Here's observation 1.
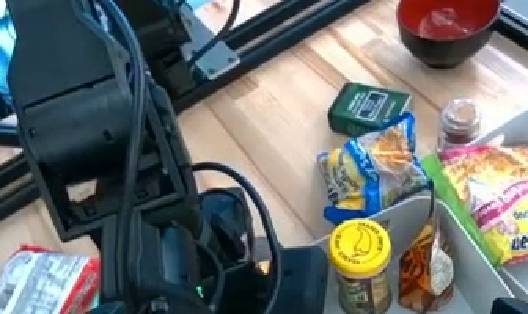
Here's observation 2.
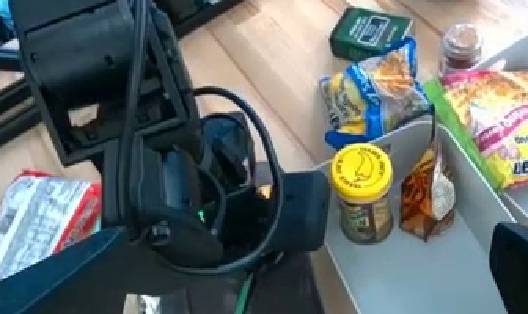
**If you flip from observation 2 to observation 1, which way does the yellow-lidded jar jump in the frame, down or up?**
down

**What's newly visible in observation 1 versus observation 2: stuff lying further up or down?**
up

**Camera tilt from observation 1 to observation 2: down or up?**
down

